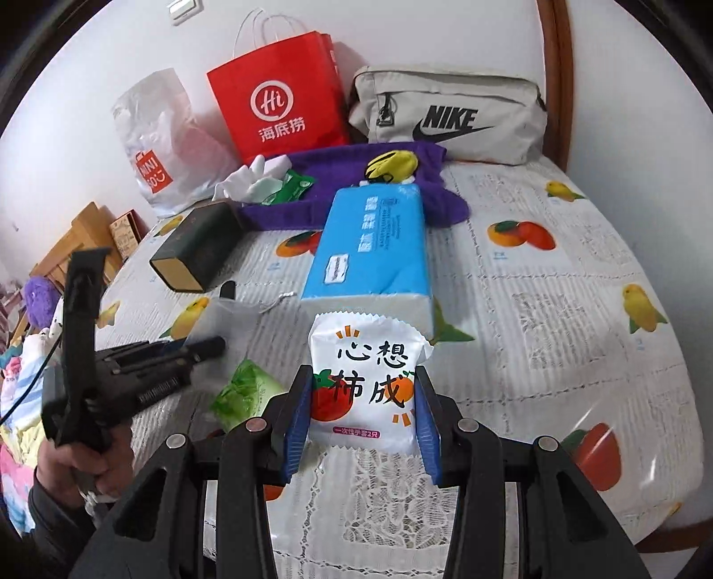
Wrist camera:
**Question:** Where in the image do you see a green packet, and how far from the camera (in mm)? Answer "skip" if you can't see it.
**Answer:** (289, 187), 388 mm

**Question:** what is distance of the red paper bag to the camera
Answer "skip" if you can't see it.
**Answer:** 396 mm

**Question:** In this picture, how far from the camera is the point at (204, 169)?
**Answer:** 441 mm

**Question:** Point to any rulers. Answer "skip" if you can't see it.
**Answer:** skip

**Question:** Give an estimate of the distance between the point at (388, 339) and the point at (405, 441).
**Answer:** 44 mm

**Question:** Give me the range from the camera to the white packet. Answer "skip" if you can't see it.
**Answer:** 111 mm

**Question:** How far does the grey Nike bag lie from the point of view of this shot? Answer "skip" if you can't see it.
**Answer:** 358 mm

